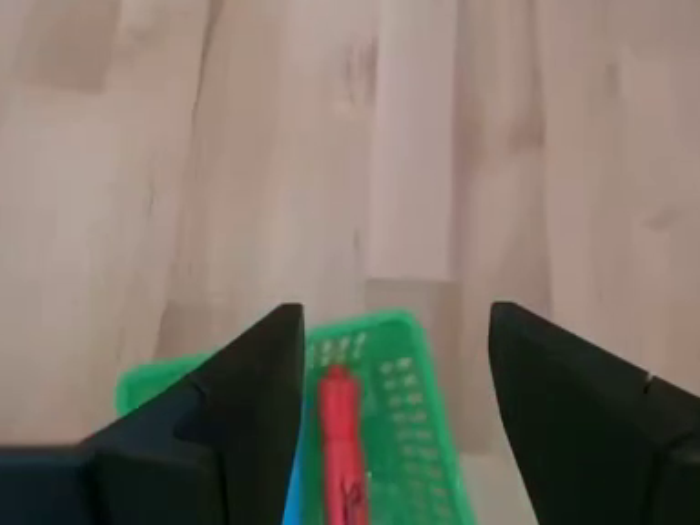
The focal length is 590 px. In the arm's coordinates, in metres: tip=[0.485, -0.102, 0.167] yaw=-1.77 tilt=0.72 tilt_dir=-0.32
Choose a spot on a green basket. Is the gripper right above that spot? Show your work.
Green basket: at (422, 511)
Spot straight below the gripper: (337, 401)
Gap right in the image ~ 0.035 m
Gap up in the image ~ -0.043 m
Image right, in the arm's axes = (cos(yaw), sin(yaw)) = (cos(-1.77), sin(-1.77)) = (-0.198, -0.980)
Image up, in the arm's axes = (-sin(yaw), cos(yaw)) = (0.980, -0.198)
Move = gap right * image right + gap up * image up = 0.035 * (-0.198, -0.980) + (-0.043) * (0.980, -0.198) = (-0.049, -0.026) m
Goal = tip + move = (0.485, -0.102) + (-0.049, -0.026) = (0.436, -0.128) m
Distance to move = sqrt((-0.049)**2 + (-0.026)**2) = 0.055 m
Lined up (within 0.02 m)? 0.055 >= 0.02, so no
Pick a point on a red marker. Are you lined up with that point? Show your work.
Red marker: at (349, 520)
Spot straight below the gripper: (337, 401)
Gap right in the image ~ 0.005 m
Gap up in the image ~ -0.046 m
Image right, in the arm's axes = (cos(yaw), sin(yaw)) = (cos(-1.77), sin(-1.77)) = (-0.198, -0.980)
Image up, in the arm's axes = (-sin(yaw), cos(yaw)) = (0.980, -0.198)
Move = gap right * image right + gap up * image up = 0.005 * (-0.198, -0.980) + (-0.046) * (0.980, -0.198) = (-0.046, 0.004) m
Goal = tip + move = (0.485, -0.102) + (-0.046, 0.004) = (0.439, -0.098) m
Distance to move = sqrt((-0.046)**2 + 0.004**2) = 0.046 m
Lined up (within 0.02 m)? 0.046 >= 0.02, so no
